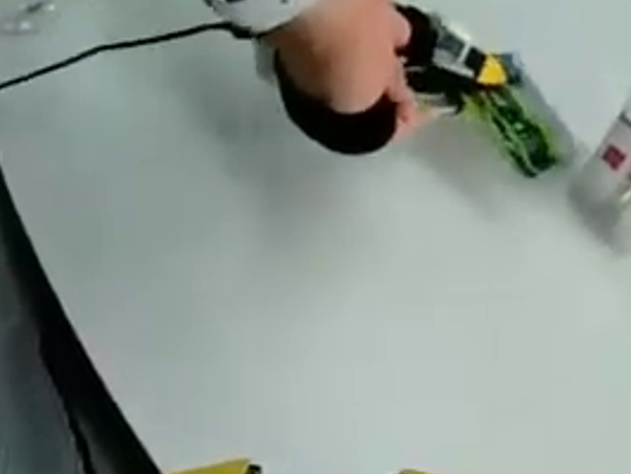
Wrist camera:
Question: At what distance from the camera does the flat green packet at (515, 129) appear in cm?
Answer: 32.1 cm.

Question: what is distance of the white tabletop at (480, 359) to the camera
Report lengths in cm.
Answer: 24.8 cm.

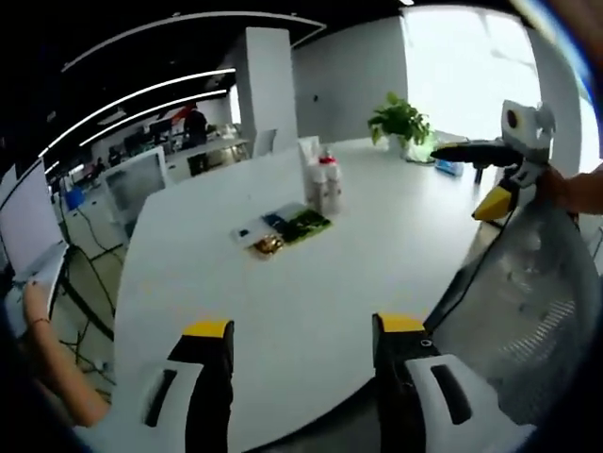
Question: At what distance from the camera does the potted plant at (401, 121) appear in cm?
Answer: 88.8 cm.

Question: what is distance of point (409, 88) to the camera
Report lengths in cm.
Answer: 180.4 cm.

